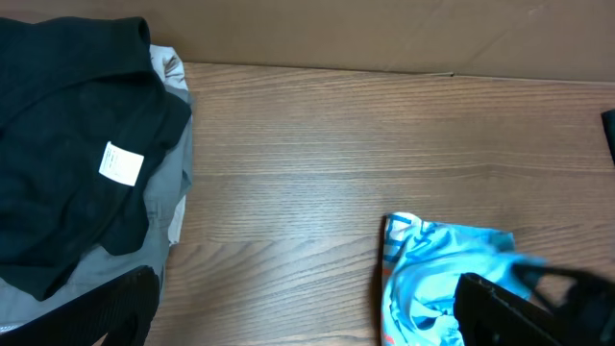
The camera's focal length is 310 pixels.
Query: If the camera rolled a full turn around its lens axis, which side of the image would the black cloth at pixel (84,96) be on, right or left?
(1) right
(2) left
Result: (2)
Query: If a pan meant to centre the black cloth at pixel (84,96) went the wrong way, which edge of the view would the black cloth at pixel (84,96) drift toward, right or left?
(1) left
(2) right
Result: (1)
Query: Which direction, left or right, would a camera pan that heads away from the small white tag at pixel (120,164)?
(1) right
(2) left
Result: (1)
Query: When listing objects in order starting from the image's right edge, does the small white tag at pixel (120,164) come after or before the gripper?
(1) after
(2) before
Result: (1)
